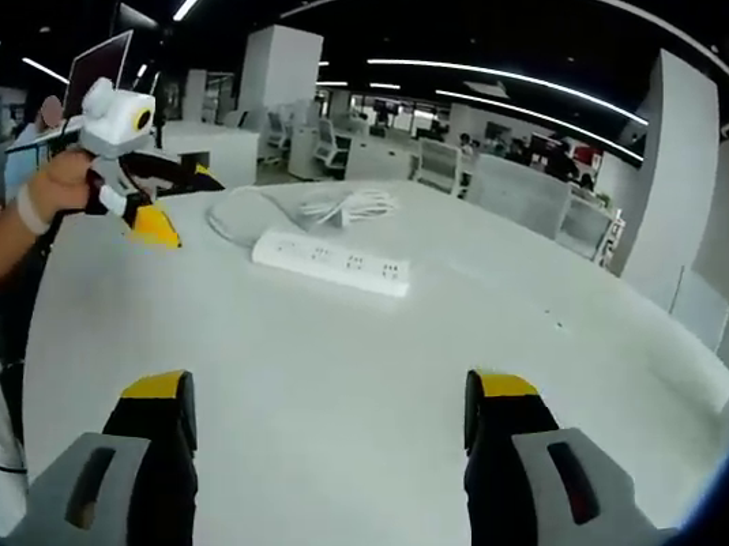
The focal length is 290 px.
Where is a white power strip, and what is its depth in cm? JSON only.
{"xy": [297, 253], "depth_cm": 36.6}
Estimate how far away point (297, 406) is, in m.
0.197
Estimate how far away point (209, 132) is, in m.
1.952
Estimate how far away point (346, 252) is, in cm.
37.4
